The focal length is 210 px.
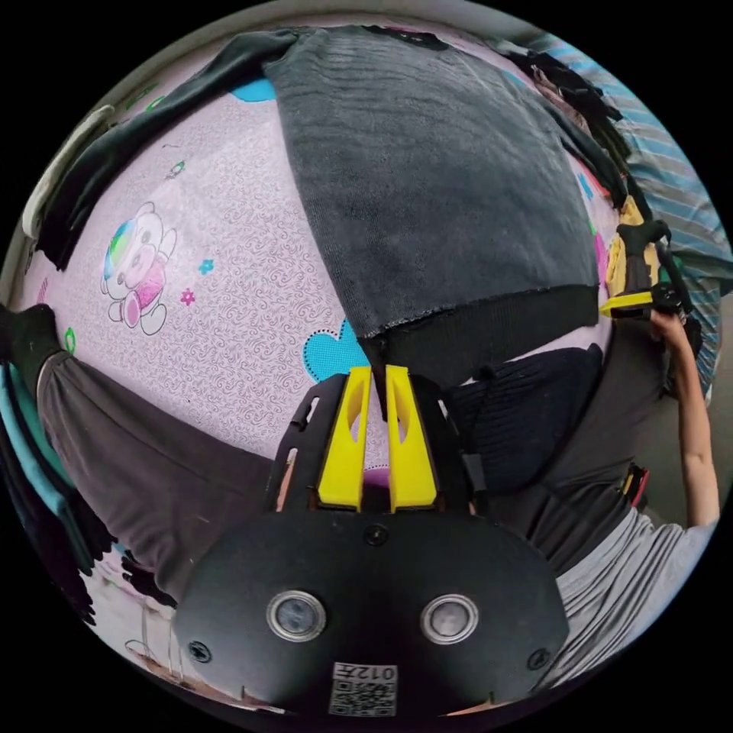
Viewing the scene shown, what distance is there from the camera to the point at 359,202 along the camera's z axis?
0.529ft

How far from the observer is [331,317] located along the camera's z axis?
0.193 meters

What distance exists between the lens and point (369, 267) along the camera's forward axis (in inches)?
6.97

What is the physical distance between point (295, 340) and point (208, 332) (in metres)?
0.088

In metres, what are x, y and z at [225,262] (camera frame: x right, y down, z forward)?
(-0.135, -0.104, 0.159)

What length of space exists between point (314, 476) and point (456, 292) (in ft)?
0.677

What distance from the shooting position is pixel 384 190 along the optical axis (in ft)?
0.534

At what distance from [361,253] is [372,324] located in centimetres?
6.6

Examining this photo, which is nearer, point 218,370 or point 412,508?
point 412,508

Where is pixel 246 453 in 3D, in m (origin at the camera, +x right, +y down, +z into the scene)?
(-0.133, 0.087, 0.200)

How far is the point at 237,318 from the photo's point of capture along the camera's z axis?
173 millimetres

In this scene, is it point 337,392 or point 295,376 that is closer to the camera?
point 337,392

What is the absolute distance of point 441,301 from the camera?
196 millimetres

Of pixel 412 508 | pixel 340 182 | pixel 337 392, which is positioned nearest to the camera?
pixel 412 508

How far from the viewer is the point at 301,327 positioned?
0.188 m

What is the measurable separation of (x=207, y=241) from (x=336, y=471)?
0.760ft

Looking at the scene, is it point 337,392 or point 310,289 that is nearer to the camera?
point 337,392

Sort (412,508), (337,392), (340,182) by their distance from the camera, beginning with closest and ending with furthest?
1. (412,508)
2. (337,392)
3. (340,182)

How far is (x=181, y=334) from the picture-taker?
163mm

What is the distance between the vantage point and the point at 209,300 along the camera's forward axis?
0.163 metres

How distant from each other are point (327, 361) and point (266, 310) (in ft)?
0.247

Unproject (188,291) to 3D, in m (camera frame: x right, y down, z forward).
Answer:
(-0.177, -0.080, 0.156)

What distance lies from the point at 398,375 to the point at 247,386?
0.153m
